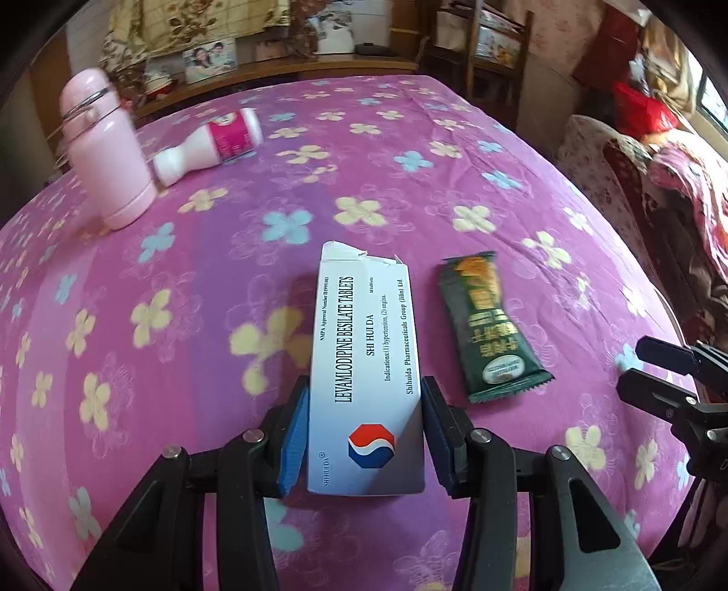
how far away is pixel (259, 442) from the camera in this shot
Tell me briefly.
The estimated depth of pixel (259, 442) from the camera is 0.073 metres.

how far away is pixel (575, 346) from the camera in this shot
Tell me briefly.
The estimated depth of pixel (575, 346) from the camera is 0.143 metres.

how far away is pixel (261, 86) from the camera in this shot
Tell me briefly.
The estimated depth of pixel (261, 86) from the camera is 0.909 metres.

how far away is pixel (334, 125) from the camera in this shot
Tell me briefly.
The estimated depth of pixel (334, 125) from the camera is 0.280 metres.

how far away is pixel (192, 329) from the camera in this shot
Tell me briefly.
The estimated depth of pixel (192, 329) from the camera is 0.138 metres.

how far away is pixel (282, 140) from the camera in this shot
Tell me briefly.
The estimated depth of pixel (282, 140) from the camera is 0.256 metres.

